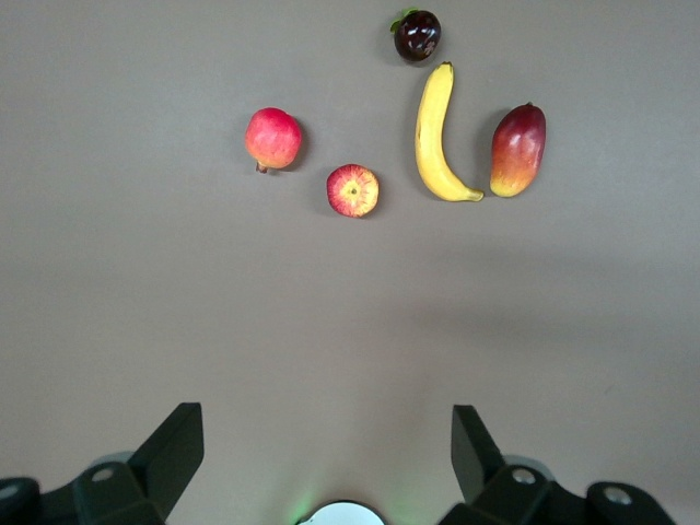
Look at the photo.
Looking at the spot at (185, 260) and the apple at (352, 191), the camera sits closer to the apple at (352, 191).
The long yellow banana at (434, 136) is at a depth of 22.5 inches.
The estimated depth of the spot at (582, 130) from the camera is 23.3 inches.
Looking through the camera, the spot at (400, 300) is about 25.9 inches away.
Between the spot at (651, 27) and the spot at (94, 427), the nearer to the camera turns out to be the spot at (651, 27).
